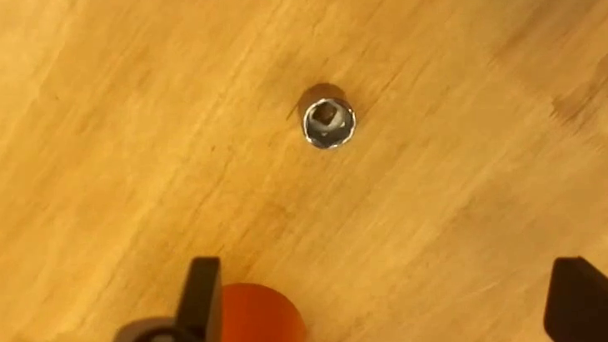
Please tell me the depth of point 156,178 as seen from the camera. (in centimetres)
approx. 34.0 centimetres
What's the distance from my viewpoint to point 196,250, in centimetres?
approx. 36.0 centimetres
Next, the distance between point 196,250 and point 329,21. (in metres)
approx. 0.152 metres
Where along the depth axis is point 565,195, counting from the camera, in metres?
approx. 0.363 metres
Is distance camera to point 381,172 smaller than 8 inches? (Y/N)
N
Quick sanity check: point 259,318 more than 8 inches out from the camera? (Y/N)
Y
